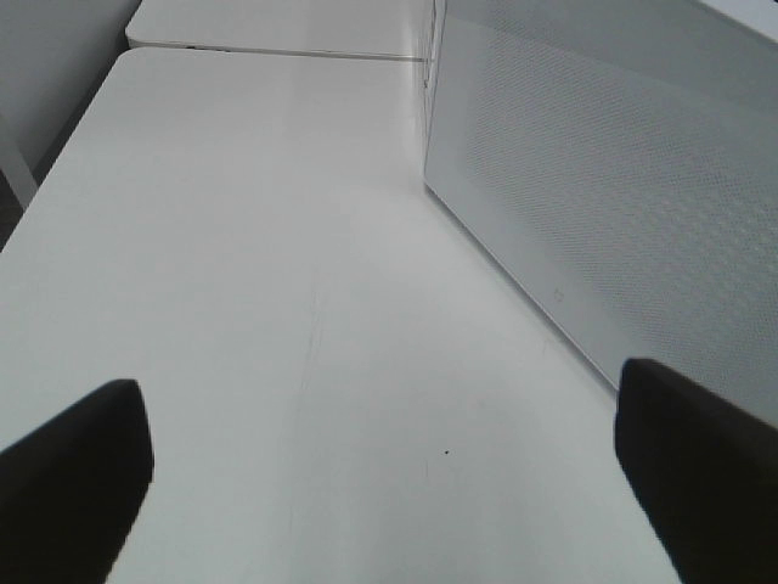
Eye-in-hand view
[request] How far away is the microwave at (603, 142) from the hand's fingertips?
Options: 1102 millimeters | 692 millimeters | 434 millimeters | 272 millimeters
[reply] 272 millimeters
